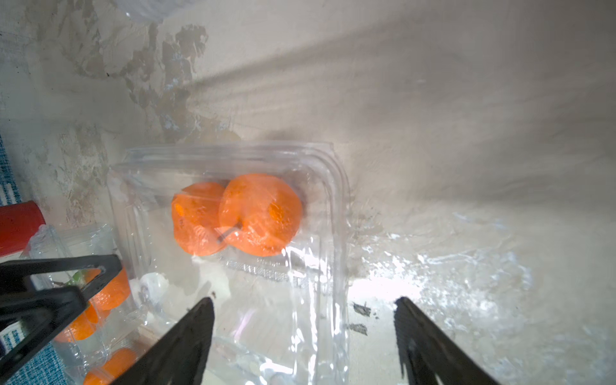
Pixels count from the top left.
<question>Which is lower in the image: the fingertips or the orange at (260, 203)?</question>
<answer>the fingertips</answer>
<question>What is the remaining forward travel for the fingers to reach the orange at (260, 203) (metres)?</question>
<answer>0.063 m</answer>
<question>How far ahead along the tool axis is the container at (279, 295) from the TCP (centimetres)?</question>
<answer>7.6 cm</answer>
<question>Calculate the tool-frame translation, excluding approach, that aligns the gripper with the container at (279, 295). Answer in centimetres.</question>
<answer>left by 2.5 cm / down by 8.3 cm</answer>
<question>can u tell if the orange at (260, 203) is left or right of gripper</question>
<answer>left</answer>
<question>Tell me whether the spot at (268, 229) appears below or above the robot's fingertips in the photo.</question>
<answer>above</answer>
